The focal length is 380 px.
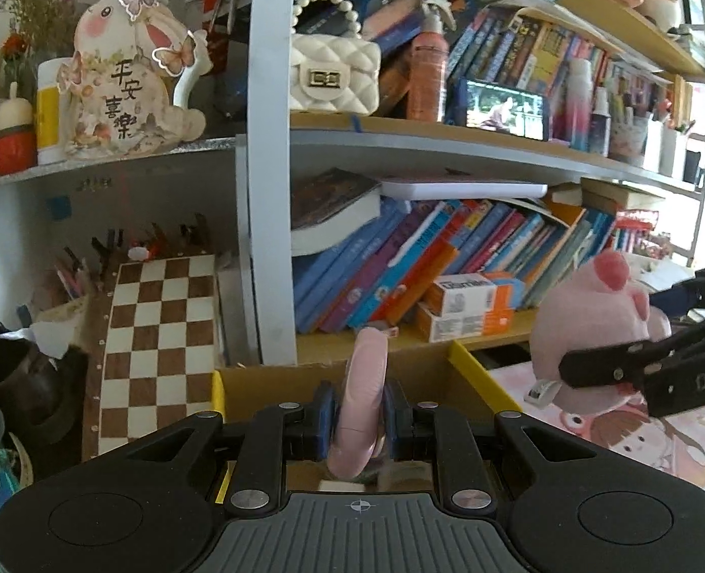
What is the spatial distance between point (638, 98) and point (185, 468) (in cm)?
73.8

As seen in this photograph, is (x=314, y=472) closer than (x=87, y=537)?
No

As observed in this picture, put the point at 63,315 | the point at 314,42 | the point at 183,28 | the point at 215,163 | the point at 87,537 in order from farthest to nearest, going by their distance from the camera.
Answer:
the point at 215,163
the point at 63,315
the point at 314,42
the point at 183,28
the point at 87,537

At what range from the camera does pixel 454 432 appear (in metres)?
0.08

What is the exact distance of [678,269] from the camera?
0.61 m

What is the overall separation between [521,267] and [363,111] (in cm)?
38.4

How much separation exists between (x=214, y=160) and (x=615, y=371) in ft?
2.06

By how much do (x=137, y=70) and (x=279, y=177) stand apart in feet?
0.59

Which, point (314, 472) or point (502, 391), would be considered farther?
point (314, 472)

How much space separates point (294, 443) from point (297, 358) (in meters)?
0.39

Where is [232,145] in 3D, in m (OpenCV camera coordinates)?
(-0.129, -0.152, 0.374)

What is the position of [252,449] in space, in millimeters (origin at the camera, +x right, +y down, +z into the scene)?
(-22, 35, 75)

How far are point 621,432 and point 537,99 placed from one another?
0.48 m

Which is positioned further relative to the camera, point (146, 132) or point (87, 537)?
point (146, 132)

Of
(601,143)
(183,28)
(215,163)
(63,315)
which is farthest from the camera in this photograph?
(215,163)

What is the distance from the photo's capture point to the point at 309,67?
33.0cm

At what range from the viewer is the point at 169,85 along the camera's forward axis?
0.28 m

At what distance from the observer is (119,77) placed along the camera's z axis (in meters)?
0.26

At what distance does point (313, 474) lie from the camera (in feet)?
1.13

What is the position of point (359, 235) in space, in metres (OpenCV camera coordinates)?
(0.009, -0.067, 0.492)

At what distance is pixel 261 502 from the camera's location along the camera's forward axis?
5.8cm

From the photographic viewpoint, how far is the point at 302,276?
19.36 inches

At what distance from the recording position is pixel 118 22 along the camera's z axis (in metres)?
0.24
